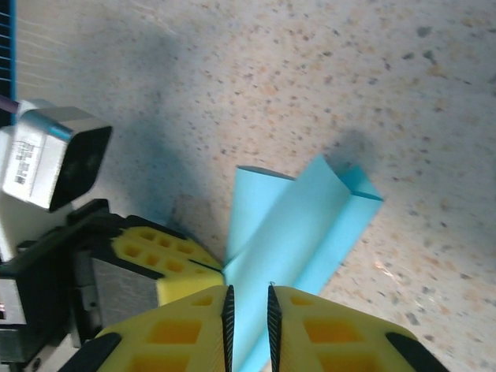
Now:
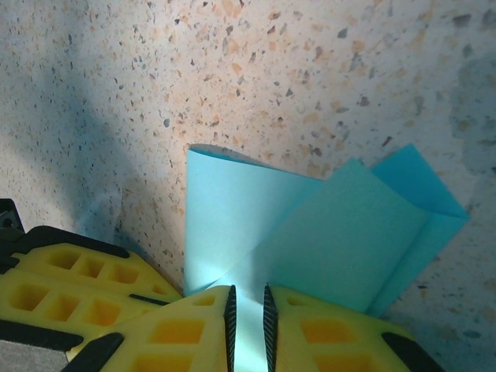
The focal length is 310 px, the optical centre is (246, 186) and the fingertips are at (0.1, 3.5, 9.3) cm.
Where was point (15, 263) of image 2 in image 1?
[121, 232]
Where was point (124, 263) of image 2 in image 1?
[184, 242]
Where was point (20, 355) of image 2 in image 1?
[131, 279]
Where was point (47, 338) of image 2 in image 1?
[145, 272]
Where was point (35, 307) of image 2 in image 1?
[137, 256]
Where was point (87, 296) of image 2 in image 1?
[164, 256]
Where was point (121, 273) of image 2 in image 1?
[182, 247]
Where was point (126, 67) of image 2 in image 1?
[199, 116]
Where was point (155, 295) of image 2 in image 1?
[204, 262]
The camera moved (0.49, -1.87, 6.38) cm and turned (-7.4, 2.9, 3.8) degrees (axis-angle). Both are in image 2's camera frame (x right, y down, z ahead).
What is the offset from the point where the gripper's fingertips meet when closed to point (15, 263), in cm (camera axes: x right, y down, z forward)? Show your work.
Same point in image 1: (121, 232)
Lens distortion: small
Without the rotation = (121, 232) rotated by (7.4, -2.9, -3.8) degrees = (106, 201)
Parallax in x = 106 - 15 = 91 px
Pixels from centre = 106 - 246 = -140 px
Depth = (focal length * move right - pixels from centre * move ahead) / parallax = (310 * 0.49 - (-140) * 6.38) / 91 = (151.9 - (-893.2)) / 91 = 1045.1 / 91 = 11.5 cm
Right of the camera = (x - centre x) * depth / focal length = (15 - 246) * 11.5 / 310 = -8.6 cm
Down from the camera = (y - centre y) * depth / focal length = (263 - 186) * 11.5 / 310 = 2.9 cm
From the fingertips = (right, down, depth) - fingertips = (-8.6, 2.9, 11.5) - (0.1, 3.5, 9.3) = (-8.7, -0.6, 2.2) cm
Between the fingers? no
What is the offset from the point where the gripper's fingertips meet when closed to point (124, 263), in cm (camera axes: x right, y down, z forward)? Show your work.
Same point in image 1: (184, 242)
Lens distortion: small
Without the rotation = (184, 242) rotated by (7.4, -2.9, -3.8) degrees = (171, 206)
Parallax in y = 206 - 263 = -57 px
Pixels from centre = 206 - 186 = 20 px
Depth = (focal length * move down - pixels from centre * move ahead) / parallax = (310 * (-1.87) - 20 * 6.38) / (-57) = (-579.7 - 127.6) / (-57) = -707.3 / (-57) = 12.4 cm
Right of the camera = (x - centre x) * depth / focal length = (124 - 246) * 12.4 / 310 = -4.9 cm
Down from the camera = (y - centre y) * depth / focal length = (263 - 186) * 12.4 / 310 = 3.1 cm
From the fingertips = (right, down, depth) - fingertips = (-4.9, 3.1, 12.4) - (0.1, 3.5, 9.3) = (-5.0, -0.4, 3.1) cm
Between the fingers? no
